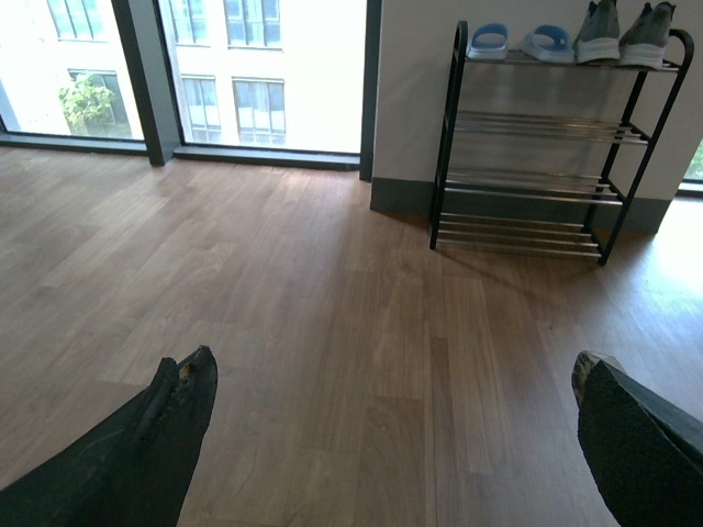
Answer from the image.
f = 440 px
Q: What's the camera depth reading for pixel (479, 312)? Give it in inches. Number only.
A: 36.3
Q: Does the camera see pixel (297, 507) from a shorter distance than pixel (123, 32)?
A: yes
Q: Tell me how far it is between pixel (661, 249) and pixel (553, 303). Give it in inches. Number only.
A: 17.7
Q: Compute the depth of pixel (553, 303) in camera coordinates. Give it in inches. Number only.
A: 37.4
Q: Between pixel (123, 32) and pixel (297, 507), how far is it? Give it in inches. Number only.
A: 61.5
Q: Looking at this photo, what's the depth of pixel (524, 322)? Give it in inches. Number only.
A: 35.2
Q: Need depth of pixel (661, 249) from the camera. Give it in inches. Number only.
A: 45.2
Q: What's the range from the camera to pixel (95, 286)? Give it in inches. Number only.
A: 39.6
